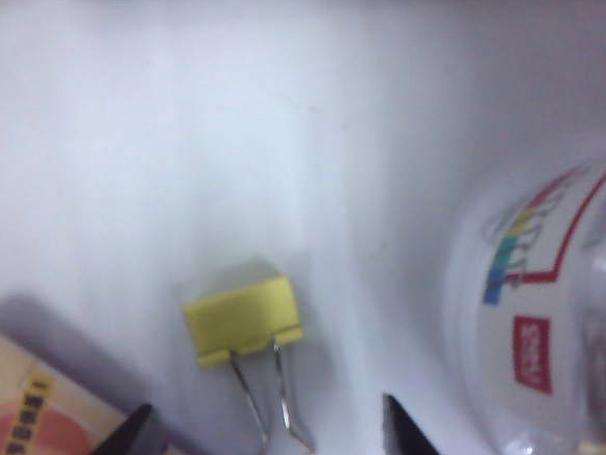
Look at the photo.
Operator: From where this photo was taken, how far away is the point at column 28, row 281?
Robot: ~4.7in
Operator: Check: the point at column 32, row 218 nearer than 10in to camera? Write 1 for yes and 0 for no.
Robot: 1
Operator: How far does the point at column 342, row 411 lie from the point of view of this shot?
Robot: ~4.7in
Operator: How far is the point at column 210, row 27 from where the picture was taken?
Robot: ~5.2in
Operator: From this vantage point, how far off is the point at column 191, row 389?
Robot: ~4.7in
